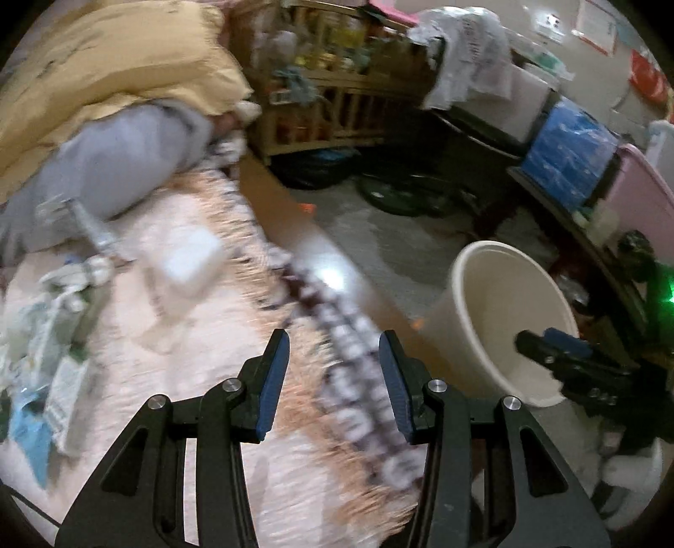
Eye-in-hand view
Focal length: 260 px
Looking through the camera, the spot at (x=338, y=200) is about forty-four inches away.
In the depth comparison of the spot at (x=445, y=212) and the spot at (x=246, y=106), the closer one is the spot at (x=246, y=106).
Measured in 3D, the distance from the spot at (x=204, y=235) to the spot at (x=393, y=234) is thirty-six inches.
From the camera's viewpoint, the closer of the spot at (x=204, y=235) and the spot at (x=393, y=234) is the spot at (x=204, y=235).
